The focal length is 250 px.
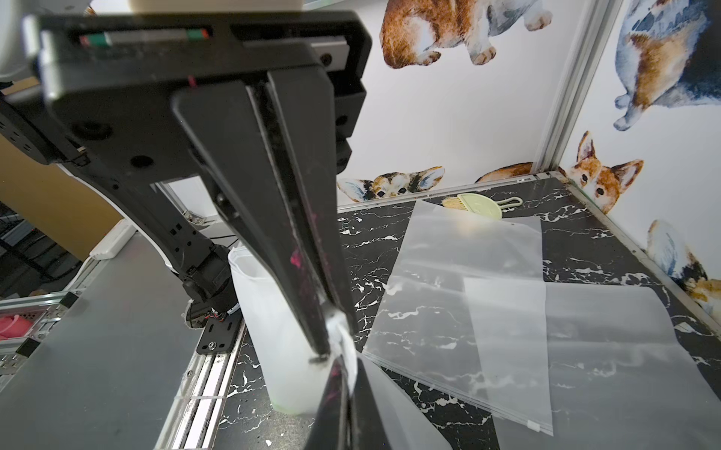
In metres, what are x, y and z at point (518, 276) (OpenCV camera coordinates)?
(0.294, 0.080, 0.439)

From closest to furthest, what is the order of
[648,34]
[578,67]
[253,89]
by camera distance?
[253,89] < [648,34] < [578,67]

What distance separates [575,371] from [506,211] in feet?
1.015

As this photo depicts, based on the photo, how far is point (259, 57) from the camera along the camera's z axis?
0.258 ft

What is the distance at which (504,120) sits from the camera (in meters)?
0.587

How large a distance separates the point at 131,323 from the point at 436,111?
0.815m

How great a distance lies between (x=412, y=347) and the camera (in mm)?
402

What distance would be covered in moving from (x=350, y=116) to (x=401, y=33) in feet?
1.595

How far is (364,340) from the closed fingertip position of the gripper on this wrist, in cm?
35.6

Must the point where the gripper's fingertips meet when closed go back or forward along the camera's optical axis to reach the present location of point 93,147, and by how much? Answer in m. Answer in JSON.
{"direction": "back", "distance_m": 0.025}

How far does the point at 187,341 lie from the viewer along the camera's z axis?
49.6 cm

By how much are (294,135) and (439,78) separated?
56.6cm

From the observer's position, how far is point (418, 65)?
0.519m

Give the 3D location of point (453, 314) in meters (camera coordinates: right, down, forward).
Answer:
(0.173, 0.135, 0.425)

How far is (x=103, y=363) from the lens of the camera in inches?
19.76

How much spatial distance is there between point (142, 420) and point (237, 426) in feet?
0.570

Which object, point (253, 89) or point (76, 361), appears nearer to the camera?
point (253, 89)

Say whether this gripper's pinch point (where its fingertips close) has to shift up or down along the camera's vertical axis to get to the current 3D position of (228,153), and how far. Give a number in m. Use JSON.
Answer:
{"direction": "up", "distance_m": 0.071}

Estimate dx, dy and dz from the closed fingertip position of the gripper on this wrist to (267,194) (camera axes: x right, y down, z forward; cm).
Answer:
(-2.7, -6.1, -1.5)

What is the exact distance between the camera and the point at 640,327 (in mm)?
354

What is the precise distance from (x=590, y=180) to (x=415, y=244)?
0.400 m

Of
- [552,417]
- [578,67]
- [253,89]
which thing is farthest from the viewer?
[578,67]

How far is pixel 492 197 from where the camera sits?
1.959 ft

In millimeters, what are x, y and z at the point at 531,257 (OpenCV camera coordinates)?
(327, 50, 452)

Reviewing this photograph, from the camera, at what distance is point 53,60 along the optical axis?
0.061 metres

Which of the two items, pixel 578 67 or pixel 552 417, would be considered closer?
pixel 552 417

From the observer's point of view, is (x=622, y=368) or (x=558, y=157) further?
(x=558, y=157)
